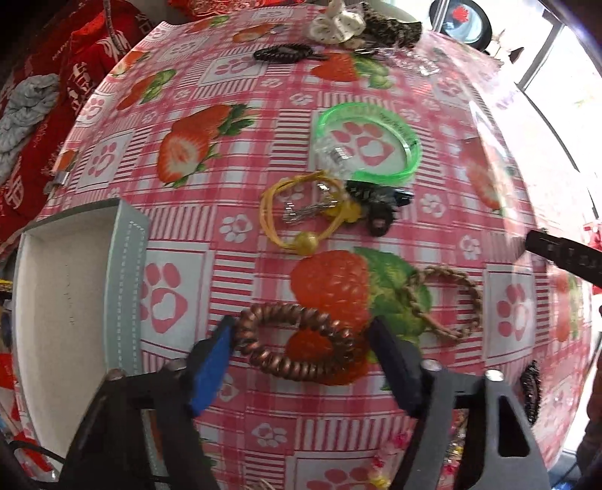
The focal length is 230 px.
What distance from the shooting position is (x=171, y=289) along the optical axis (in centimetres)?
12.7

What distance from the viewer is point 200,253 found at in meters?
0.132

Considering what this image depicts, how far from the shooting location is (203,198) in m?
0.141

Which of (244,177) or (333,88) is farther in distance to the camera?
(333,88)

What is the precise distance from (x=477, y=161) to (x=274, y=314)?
0.689 ft

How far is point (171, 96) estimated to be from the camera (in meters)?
0.175

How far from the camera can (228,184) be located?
14.3 cm

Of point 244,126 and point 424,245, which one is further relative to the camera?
point 244,126

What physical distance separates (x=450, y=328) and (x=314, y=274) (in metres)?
0.093

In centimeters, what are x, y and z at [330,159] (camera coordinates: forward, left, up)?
(13.9, -1.8, 6.3)

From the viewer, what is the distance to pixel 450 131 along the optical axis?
0.523 feet

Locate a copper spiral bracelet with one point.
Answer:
(297, 343)

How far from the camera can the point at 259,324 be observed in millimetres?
119

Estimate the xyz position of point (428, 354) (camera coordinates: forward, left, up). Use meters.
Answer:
(0.116, -0.075, -0.058)

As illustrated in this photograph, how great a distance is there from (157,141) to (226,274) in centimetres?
14.5

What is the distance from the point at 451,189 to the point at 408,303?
3.75 inches

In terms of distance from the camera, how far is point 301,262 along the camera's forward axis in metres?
0.131

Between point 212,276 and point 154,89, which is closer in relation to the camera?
point 212,276
